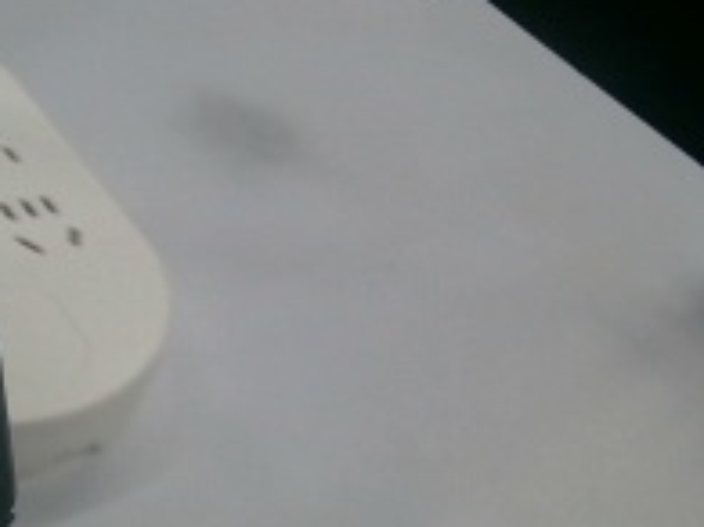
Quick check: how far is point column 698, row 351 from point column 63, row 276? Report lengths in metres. Somewhere around 0.313 m.
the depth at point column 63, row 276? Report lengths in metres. About 0.206 m.
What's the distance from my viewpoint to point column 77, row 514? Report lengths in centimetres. Depth: 19.4 cm.
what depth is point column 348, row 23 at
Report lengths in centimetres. About 51.3 cm from the camera.
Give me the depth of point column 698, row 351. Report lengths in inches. Approximately 15.4 in.
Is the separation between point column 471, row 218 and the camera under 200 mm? no
